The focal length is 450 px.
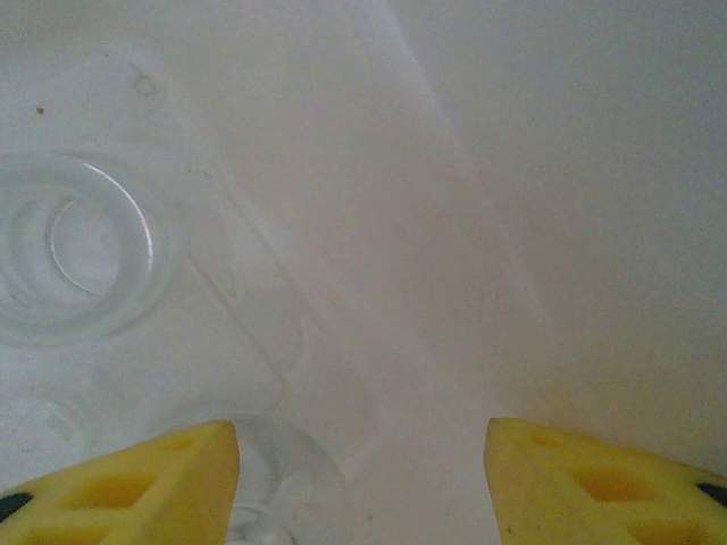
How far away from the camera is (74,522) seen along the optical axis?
0.186 feet

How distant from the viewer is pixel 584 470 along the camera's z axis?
2.71 inches

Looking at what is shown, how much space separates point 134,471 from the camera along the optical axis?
6.9cm

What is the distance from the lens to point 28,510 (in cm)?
5.9

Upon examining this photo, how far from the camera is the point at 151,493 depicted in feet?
0.205

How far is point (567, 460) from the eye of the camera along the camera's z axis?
7.0 cm

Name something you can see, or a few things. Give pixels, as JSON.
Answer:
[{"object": "clear round glass vessel", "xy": [74, 243]}]

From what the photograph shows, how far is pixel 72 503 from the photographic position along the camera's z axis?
63 mm

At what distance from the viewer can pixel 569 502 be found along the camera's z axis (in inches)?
2.33
